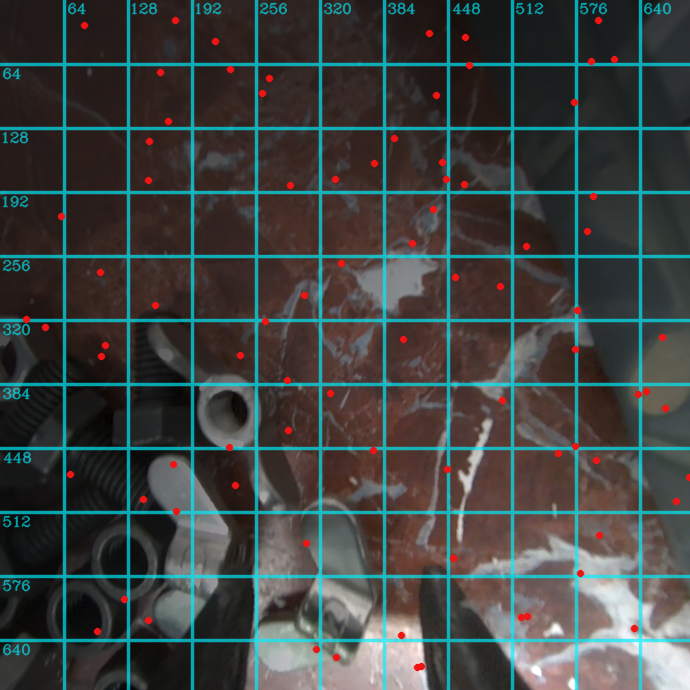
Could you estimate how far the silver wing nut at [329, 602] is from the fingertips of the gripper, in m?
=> 0.013 m
